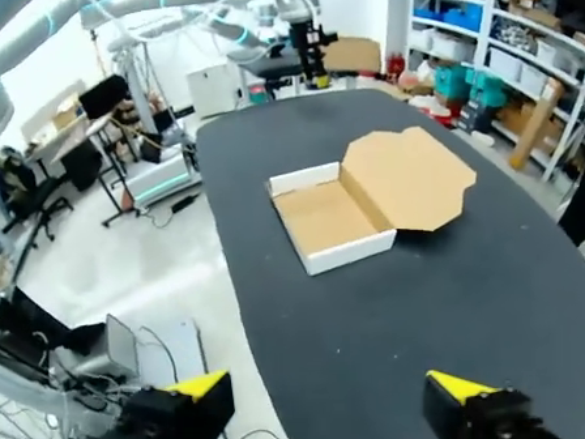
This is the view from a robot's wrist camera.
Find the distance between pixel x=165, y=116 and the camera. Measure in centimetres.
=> about 184.9 cm
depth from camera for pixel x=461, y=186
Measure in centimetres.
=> about 38.6 cm
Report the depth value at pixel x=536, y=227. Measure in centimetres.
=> about 42.1 cm
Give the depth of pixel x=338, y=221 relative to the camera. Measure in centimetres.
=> about 46.4 cm
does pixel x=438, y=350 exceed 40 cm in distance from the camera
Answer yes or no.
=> no
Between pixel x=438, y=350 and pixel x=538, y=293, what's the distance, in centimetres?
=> about 24.4 cm
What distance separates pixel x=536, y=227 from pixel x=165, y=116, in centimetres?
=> about 222.6 cm
